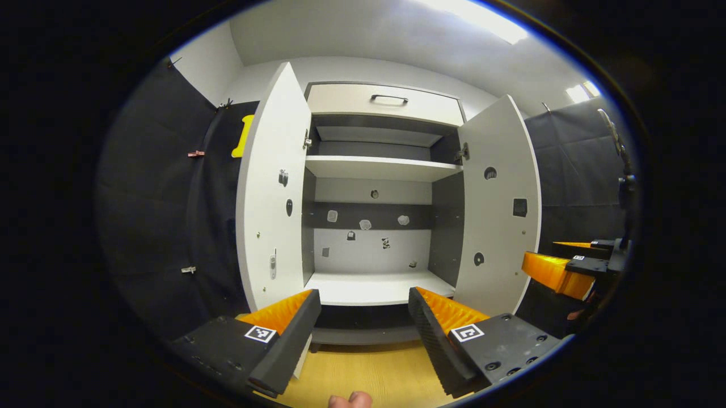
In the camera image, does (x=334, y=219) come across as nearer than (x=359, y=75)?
Yes

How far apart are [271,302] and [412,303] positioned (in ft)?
0.777

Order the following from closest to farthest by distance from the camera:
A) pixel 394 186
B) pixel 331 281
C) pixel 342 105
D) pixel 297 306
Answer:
pixel 297 306 → pixel 342 105 → pixel 331 281 → pixel 394 186

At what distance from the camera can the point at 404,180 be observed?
70.8cm

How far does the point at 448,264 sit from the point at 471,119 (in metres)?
0.504

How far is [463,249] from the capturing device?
0.434m

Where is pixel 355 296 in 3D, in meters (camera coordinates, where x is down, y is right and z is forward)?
(0.308, -0.021, 0.489)

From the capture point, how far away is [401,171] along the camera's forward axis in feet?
1.841

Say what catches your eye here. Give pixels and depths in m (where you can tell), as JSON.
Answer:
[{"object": "pale wooden floor", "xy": [363, 374]}, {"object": "open shoe cabinet", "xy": [374, 170], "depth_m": 0.552}, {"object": "ceiling light", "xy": [482, 22]}]

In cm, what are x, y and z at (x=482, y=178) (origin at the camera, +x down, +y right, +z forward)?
(-7.5, 28.0, 35.1)

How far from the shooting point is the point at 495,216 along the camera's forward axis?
30.7 centimetres

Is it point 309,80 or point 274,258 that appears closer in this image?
point 274,258

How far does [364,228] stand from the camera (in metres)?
0.707

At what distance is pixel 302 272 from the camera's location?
0.442 m

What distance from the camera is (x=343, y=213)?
70.3cm

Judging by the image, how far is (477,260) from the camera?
357 millimetres

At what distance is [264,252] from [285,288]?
0.426 ft

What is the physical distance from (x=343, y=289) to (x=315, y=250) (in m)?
0.228
